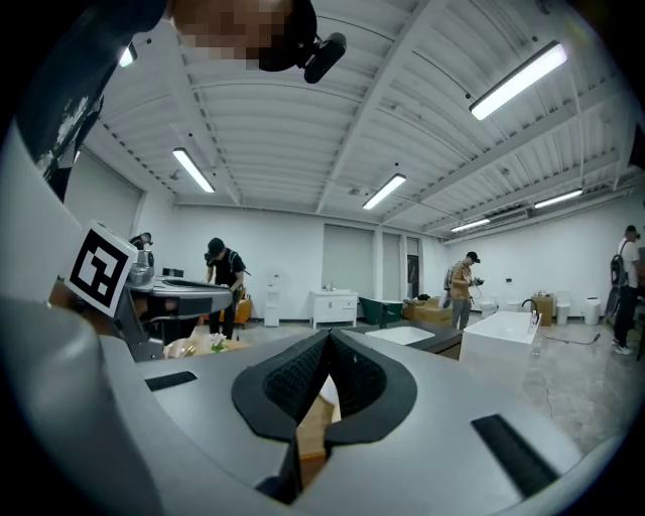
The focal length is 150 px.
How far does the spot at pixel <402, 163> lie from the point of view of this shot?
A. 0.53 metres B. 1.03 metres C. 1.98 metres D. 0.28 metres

C

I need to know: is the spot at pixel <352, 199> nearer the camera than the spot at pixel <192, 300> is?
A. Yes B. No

B

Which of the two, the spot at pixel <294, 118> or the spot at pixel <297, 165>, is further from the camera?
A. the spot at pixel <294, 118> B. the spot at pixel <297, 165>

B

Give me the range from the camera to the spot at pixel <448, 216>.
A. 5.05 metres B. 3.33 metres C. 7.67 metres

B

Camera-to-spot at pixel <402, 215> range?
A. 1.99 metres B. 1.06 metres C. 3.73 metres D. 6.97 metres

C

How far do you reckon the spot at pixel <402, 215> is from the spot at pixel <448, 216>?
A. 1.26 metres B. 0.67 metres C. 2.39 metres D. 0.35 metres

A

